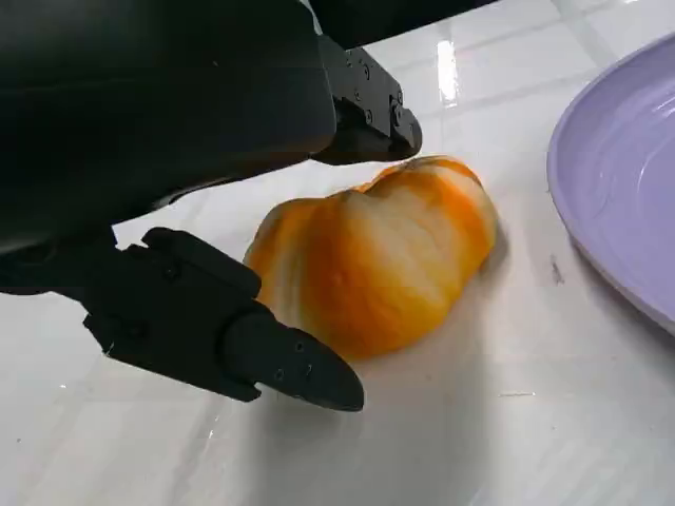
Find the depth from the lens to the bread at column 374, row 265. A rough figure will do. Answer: 14 centimeters
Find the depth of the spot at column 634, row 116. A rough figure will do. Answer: 18 centimeters
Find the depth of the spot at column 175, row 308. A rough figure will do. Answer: 9 centimeters
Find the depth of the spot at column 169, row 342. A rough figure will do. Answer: 9 centimeters
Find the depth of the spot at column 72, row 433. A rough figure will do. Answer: 19 centimeters
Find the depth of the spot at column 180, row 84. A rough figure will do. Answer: 6 centimeters
